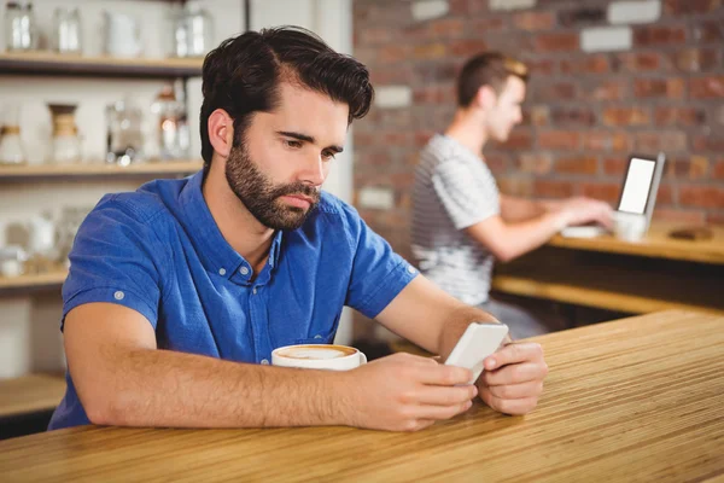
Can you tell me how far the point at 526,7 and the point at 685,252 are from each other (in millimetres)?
1544

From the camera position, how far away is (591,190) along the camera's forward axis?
11.6 ft

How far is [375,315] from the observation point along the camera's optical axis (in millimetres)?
1674

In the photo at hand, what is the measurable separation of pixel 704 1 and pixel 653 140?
1.73 ft

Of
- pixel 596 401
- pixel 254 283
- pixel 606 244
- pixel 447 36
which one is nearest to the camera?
pixel 596 401

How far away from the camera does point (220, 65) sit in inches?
61.6

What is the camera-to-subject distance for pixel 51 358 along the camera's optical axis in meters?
3.40

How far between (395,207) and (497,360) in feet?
10.3

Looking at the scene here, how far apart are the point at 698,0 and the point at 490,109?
857 millimetres

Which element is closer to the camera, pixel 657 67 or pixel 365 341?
pixel 657 67

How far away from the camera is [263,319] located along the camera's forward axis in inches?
59.6

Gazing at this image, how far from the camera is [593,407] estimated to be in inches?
46.6

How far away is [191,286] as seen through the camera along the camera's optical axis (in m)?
1.42

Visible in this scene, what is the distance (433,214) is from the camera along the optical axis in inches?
116

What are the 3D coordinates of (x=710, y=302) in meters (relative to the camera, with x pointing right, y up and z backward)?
(1.07, -0.19, -2.71)

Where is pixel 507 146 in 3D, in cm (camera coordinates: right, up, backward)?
(63, 41, -381)

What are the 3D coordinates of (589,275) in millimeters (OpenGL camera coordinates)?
(832, -126, -3217)

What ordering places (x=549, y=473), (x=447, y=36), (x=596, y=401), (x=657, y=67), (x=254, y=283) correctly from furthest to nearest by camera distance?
(x=447, y=36) > (x=657, y=67) > (x=254, y=283) > (x=596, y=401) > (x=549, y=473)

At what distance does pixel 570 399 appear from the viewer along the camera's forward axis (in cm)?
123

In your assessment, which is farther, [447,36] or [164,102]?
[447,36]

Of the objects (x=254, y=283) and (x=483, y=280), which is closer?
(x=254, y=283)

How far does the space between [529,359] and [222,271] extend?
1.78ft

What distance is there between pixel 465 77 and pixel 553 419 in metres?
2.18
